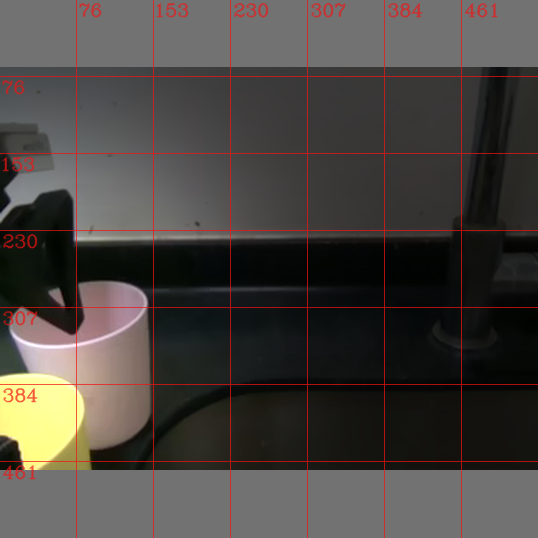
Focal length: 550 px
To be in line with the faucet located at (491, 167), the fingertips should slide 0.140 m right.
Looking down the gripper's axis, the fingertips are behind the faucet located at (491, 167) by 0.312 m.
